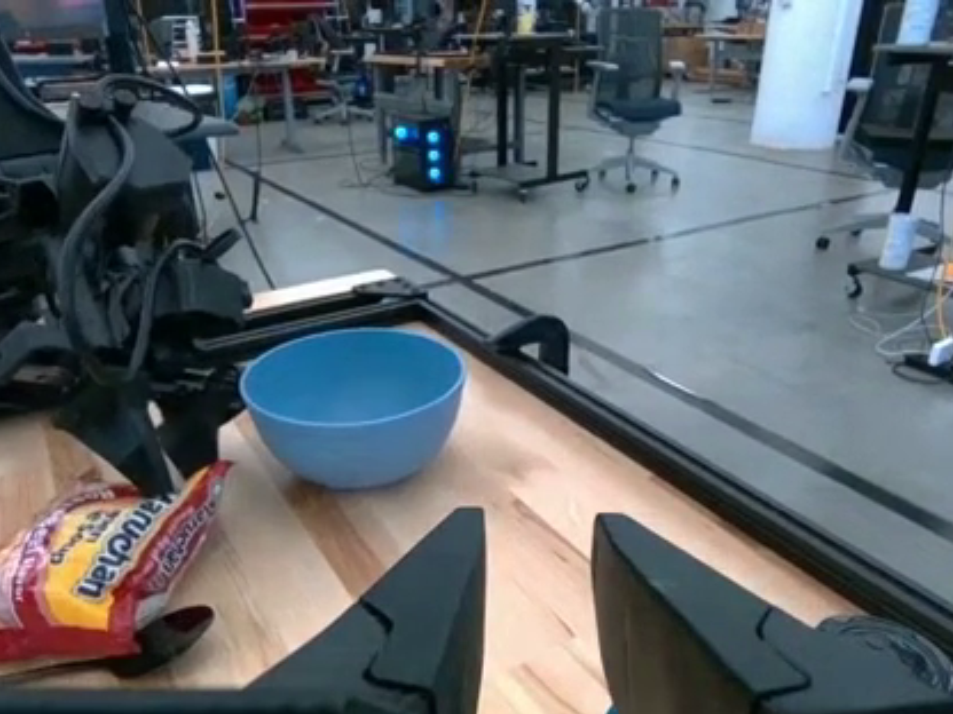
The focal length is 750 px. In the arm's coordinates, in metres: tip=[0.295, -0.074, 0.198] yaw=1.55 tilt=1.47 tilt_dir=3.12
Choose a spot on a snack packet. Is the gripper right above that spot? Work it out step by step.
Snack packet: at (62, 593)
Going straight down, the gripper lands: below the picture
Offset right in the picture ≈ -0.210 m
Offset up in the picture ≈ 0.188 m
Picture right, in the arm's axes = (cos(yaw), sin(yaw)) = (cos(1.55), sin(1.55)) = (0.021, 1.000)
Picture up, in the arm's axes = (-sin(yaw), cos(yaw)) = (-1.000, 0.021)
Move = offset right × picture right + offset up × picture up = -0.210 × (0.021, 1.000) + 0.188 × (-1.000, 0.021) = (-0.192, -0.206) m
Target = tip + move = (0.295, -0.074) + (-0.192, -0.206) = (0.103, -0.280) m
Length of the move = √((-0.192)² + (-0.206)²) = 0.282 m
Lined up (within 0.02 m)? 0.282 ≥ 0.02, so no
